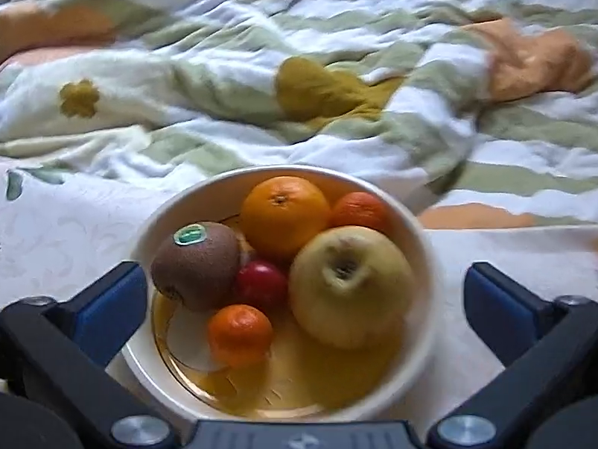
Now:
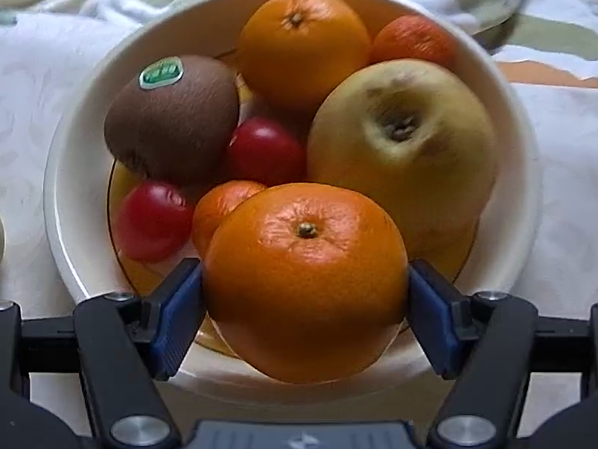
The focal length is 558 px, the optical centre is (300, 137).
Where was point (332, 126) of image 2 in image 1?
[303, 270]
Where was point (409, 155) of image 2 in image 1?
[351, 288]
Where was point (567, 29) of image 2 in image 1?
[507, 171]
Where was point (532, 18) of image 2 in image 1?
[477, 164]
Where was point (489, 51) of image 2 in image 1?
[439, 196]
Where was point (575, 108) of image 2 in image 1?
[489, 245]
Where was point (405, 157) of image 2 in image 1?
[349, 289]
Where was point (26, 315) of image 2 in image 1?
hidden
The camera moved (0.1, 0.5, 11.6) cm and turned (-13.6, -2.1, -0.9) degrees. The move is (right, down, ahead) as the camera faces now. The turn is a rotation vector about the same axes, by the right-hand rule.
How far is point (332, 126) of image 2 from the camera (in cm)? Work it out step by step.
In image 1: (303, 270)
Lens distortion: small
Corrected for the turn = (303, 270) rotated by (13.6, 2.1, 0.9) degrees = (322, 135)
Shift in x = 322 − 332 = -10 px
Pixels from centre = 322 − 300 = 22 px
Depth = (focal length × move right − pixels from centre × move ahead) / shift = (558 × 0.1 − 22 × 11.6) / (-10) = (55.8 − 255.2) / (-10) = -199.4 / (-10) = 19.9 cm
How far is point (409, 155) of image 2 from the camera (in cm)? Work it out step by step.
In image 1: (351, 288)
Lens distortion: small
Corrected for the turn = (351, 288) rotated by (13.6, 2.1, 0.9) degrees = (368, 153)
Shift in x = 368 − 409 = -41 px
Pixels from centre = 368 − 300 = 68 px
Depth = (focal length × move right − pixels from centre × move ahead) / shift = (558 × 0.1 − 68 × 11.6) / (-41) = (55.8 − 788.8) / (-41) = -733 / (-41) = 17.9 cm
